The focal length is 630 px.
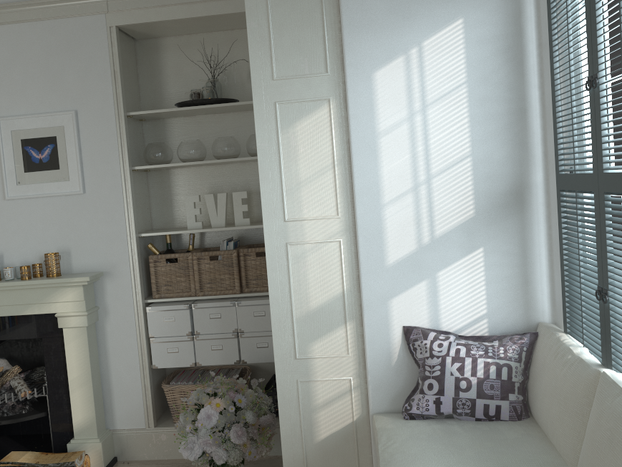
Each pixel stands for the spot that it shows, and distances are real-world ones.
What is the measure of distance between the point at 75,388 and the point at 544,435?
2671 mm

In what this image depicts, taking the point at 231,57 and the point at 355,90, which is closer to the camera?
the point at 355,90

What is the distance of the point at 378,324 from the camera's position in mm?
2723

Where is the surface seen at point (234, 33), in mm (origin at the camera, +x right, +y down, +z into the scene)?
(-489, -1277, 4028)

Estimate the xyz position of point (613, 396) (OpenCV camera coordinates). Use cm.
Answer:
(87, 47, 184)

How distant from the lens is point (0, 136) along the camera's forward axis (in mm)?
3787

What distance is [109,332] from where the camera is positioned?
3.86m

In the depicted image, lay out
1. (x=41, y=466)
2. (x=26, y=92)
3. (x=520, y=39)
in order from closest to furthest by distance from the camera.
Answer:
(x=520, y=39) < (x=41, y=466) < (x=26, y=92)

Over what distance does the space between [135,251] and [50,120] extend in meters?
0.93

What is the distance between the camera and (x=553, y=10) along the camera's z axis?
2.36m

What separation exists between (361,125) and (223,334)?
1710mm

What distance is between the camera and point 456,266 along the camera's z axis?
2.68 m

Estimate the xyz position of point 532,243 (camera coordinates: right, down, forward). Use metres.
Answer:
(0.92, 0.04, 2.65)

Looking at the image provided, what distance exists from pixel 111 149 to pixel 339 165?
1.70 m

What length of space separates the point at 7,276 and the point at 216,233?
1.28m

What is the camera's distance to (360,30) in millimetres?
2625

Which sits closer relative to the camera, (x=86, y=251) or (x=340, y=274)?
(x=340, y=274)

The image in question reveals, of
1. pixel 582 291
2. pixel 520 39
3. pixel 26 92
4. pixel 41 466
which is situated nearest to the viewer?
pixel 582 291

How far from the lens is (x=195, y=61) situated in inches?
160

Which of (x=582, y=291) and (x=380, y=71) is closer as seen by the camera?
(x=582, y=291)

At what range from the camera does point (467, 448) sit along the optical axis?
2250mm

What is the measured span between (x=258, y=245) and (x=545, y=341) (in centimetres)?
205

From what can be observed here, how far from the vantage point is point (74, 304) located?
12.1 feet
